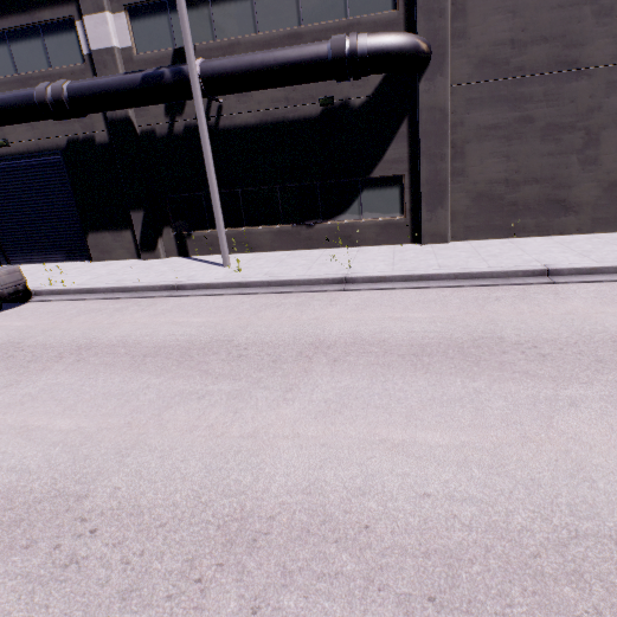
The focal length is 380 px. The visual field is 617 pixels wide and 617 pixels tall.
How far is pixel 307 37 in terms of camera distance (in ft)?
38.1

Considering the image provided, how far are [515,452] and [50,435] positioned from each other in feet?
19.0

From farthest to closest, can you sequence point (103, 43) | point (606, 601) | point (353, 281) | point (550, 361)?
point (103, 43)
point (353, 281)
point (550, 361)
point (606, 601)

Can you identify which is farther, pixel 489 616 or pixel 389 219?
pixel 389 219

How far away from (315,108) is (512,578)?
1292 centimetres

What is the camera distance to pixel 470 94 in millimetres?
11129

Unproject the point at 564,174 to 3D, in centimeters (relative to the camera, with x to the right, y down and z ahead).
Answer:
(815, -426, 1132)

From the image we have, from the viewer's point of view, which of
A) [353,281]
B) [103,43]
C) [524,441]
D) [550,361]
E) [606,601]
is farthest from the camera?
[103,43]

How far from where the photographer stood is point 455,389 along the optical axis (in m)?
5.19

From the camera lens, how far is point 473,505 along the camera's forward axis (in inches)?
137

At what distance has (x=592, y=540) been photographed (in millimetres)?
3030

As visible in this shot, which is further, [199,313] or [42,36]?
[42,36]

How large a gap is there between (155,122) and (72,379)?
1061cm

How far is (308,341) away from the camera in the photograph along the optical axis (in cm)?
719

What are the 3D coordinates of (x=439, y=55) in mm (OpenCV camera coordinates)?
(3984, -7661, 10761)

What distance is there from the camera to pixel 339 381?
5.73 m

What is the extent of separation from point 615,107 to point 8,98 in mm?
19530

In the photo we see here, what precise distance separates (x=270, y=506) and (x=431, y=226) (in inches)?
433

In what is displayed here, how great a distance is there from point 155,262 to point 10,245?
7.78 meters

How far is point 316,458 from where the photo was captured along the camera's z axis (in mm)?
4306

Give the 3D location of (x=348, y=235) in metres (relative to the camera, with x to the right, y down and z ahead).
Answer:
(1.50, -2.70, 13.59)

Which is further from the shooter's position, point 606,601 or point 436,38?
point 436,38

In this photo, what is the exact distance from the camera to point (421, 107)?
37.3 ft
